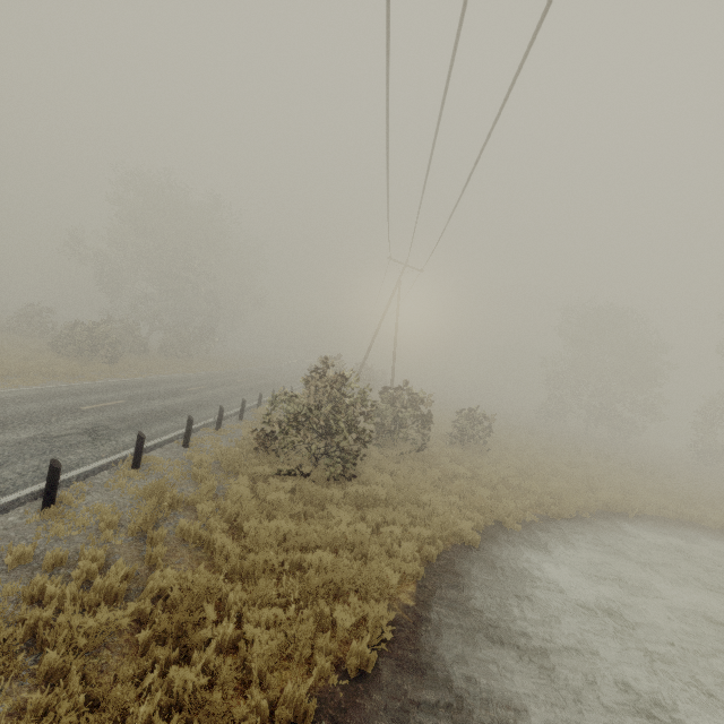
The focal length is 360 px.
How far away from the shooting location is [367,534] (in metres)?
8.20

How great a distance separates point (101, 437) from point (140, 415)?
2981 millimetres

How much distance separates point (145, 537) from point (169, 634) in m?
2.55

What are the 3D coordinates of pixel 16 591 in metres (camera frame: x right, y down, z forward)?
(-4.83, 3.20, 5.06)

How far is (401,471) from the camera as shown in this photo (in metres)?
13.5

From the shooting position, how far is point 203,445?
12.7 meters

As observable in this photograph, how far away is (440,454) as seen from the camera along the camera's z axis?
1717 cm

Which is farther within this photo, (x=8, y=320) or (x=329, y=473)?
(x=8, y=320)

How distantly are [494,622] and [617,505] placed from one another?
38.4ft

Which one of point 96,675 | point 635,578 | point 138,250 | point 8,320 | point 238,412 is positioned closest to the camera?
point 96,675

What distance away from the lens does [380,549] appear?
778 cm

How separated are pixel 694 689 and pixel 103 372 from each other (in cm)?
2713

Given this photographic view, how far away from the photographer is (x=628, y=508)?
53.0 feet

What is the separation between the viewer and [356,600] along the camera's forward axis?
6020 millimetres

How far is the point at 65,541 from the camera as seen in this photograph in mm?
6250

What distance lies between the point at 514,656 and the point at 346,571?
3.14 meters

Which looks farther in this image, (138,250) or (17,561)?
(138,250)

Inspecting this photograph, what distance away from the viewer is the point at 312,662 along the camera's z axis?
16.4 feet

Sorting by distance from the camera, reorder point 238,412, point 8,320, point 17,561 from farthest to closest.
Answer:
point 8,320 > point 238,412 > point 17,561

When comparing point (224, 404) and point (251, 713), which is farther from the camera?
point (224, 404)

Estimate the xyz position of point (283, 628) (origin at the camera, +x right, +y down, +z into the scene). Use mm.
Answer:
(-1083, 3668, 4984)
